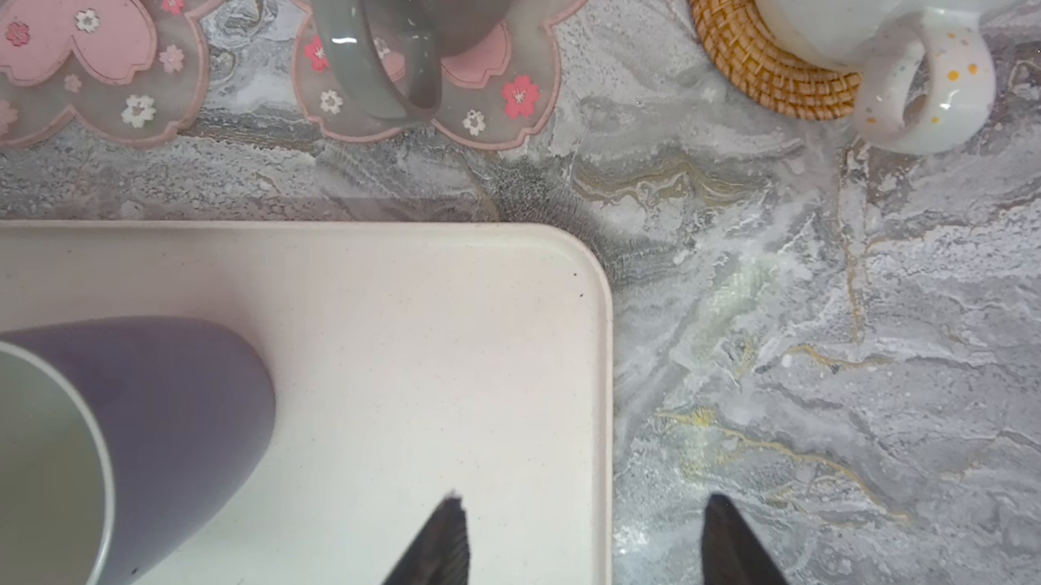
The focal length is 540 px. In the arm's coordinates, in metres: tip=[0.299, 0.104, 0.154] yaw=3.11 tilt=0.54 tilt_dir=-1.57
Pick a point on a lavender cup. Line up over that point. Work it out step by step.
Lavender cup: pixel (186, 402)
Where the gripper would land: (581, 370)
Error right in the image: about -0.134 m
Error up in the image: about 0.000 m
Image right, in the arm's axes = (cos(yaw), sin(yaw)) = (cos(3.11), sin(3.11)) = (-1.000, 0.032)
Image up, in the arm's axes = (-sin(yaw), cos(yaw)) = (-0.032, -1.000)
Move = error right * image right + error up * image up = -0.134 * (-1.000, 0.032) + 0.000 * (-0.032, -1.000) = (0.134, -0.004) m
New position = tip + move = (0.299, 0.104) + (0.134, -0.004) = (0.433, 0.100) m
Distance to move = sqrt(0.134^2 + (-0.004)^2) = 0.134 m
Lined up before the move (within 0.02 m)? 0.134 >= 0.02, so no
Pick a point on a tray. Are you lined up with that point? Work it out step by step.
Tray: pixel (393, 295)
Where the gripper would land: (581, 370)
Error right in the image: about -0.082 m
Error up in the image: about 0.030 m
Image right, in the arm's axes = (cos(yaw), sin(yaw)) = (cos(3.11), sin(3.11)) = (-1.000, 0.032)
Image up, in the arm's axes = (-sin(yaw), cos(yaw)) = (-0.032, -1.000)
Move = error right * image right + error up * image up = -0.082 * (-1.000, 0.032) + 0.030 * (-0.032, -1.000) = (0.081, -0.033) m
New position = tip + move = (0.299, 0.104) + (0.081, -0.033) = (0.380, 0.071) m
Distance to move = sqrt(0.081^2 + (-0.033)^2) = 0.087 m
Lined up (within 0.02 m)? 0.087 >= 0.02, so no
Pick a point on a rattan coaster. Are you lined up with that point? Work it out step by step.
Rattan coaster: pixel (730, 5)
Where the gripper would land: (581, 370)
Error right in the image: about 0.066 m
Error up in the image: about 0.148 m
Image right, in the arm's axes = (cos(yaw), sin(yaw)) = (cos(3.11), sin(3.11)) = (-1.000, 0.032)
Image up, in the arm's axes = (-sin(yaw), cos(yaw)) = (-0.032, -1.000)
Move = error right * image right + error up * image up = 0.066 * (-1.000, 0.032) + 0.148 * (-0.032, -1.000) = (-0.071, -0.146) m
New position = tip + move = (0.299, 0.104) + (-0.071, -0.146) = (0.228, -0.042) m
Distance to move = sqrt((-0.071)^2 + (-0.146)^2) = 0.162 m
Lined up (within 0.02 m)? 0.162 >= 0.02, so no
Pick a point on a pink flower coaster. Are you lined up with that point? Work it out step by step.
Pink flower coaster: pixel (516, 89)
Where the gripper would land: (581, 370)
Error right in the image: about -0.028 m
Error up in the image: about 0.116 m
Image right, in the arm's axes = (cos(yaw), sin(yaw)) = (cos(3.11), sin(3.11)) = (-1.000, 0.032)
Image up, in the arm's axes = (-sin(yaw), cos(yaw)) = (-0.032, -1.000)
Move = error right * image right + error up * image up = -0.028 * (-1.000, 0.032) + 0.116 * (-0.032, -1.000) = (0.024, -0.117) m
New position = tip + move = (0.299, 0.104) + (0.024, -0.117) = (0.323, -0.013) m
Distance to move = sqrt(0.024^2 + (-0.117)^2) = 0.119 m
Lined up (within 0.02 m)? 0.119 >= 0.02, so no
